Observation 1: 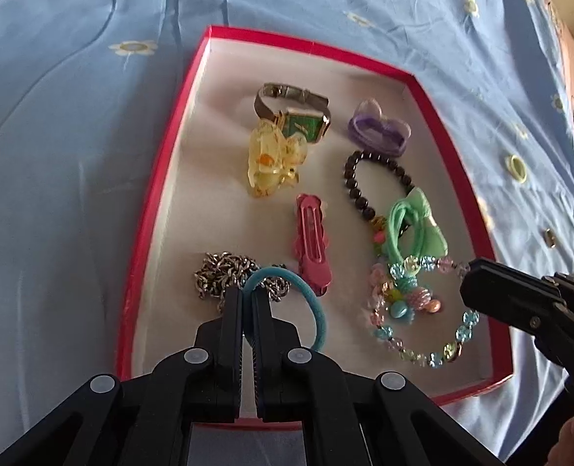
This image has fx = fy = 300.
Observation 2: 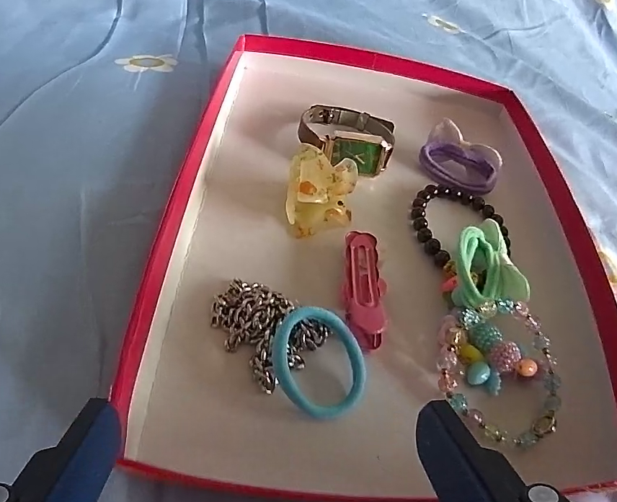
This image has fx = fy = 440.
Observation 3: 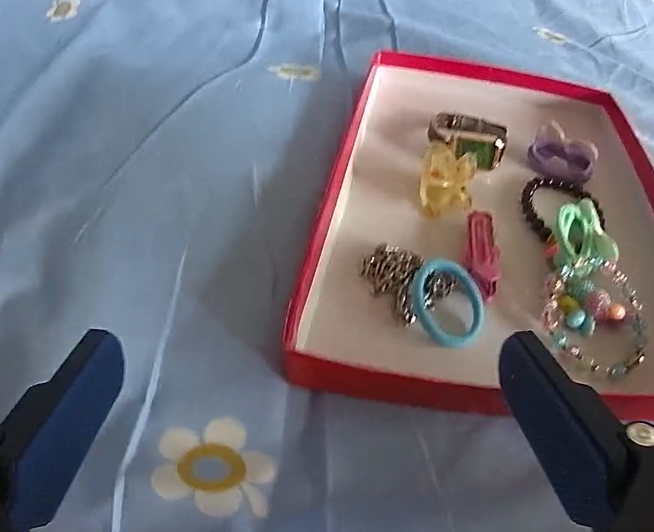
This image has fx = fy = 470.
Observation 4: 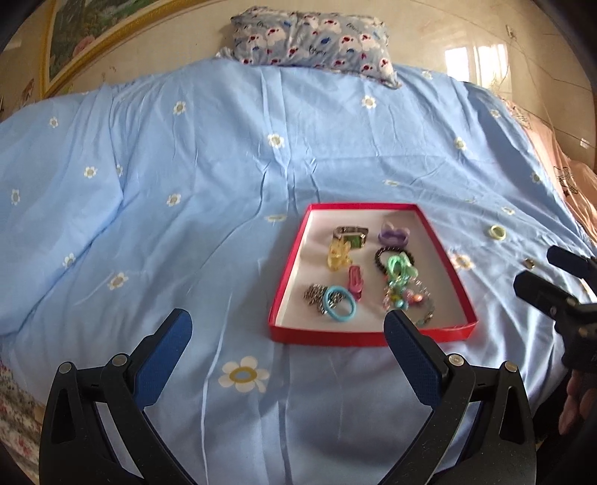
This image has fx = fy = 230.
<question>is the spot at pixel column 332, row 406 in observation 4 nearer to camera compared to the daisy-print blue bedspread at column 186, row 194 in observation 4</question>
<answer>Yes.</answer>
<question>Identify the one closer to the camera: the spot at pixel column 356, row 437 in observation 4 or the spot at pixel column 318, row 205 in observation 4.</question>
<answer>spot at pixel column 356, row 437 in observation 4</answer>
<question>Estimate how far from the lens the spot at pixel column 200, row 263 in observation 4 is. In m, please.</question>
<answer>0.328</answer>
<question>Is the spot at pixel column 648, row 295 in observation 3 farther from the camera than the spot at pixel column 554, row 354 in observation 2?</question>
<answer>Yes.</answer>
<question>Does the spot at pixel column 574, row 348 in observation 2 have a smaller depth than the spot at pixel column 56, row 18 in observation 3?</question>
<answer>Yes.</answer>
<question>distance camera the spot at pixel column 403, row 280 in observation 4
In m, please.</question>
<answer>0.240</answer>
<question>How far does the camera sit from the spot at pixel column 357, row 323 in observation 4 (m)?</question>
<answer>0.226</answer>
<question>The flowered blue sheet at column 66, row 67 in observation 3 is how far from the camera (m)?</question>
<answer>0.364</answer>
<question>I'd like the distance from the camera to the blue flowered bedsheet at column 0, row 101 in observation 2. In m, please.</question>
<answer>0.228</answer>
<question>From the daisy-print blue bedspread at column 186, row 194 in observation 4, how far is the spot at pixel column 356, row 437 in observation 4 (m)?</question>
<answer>0.642</answer>
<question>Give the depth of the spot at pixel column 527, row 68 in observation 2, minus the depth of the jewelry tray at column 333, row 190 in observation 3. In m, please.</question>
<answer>0.144</answer>
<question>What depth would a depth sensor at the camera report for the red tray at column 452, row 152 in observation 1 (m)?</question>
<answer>0.217</answer>
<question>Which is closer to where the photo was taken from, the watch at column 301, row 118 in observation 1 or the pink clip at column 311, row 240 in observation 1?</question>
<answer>pink clip</answer>
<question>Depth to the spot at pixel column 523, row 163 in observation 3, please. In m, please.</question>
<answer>0.303</answer>
